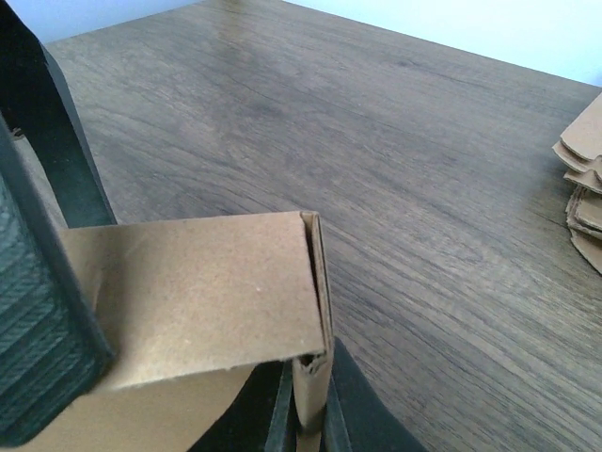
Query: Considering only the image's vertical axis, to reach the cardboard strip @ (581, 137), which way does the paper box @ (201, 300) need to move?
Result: up
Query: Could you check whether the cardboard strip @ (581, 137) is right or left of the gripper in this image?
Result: right
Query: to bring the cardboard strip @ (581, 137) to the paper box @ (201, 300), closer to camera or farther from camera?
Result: closer
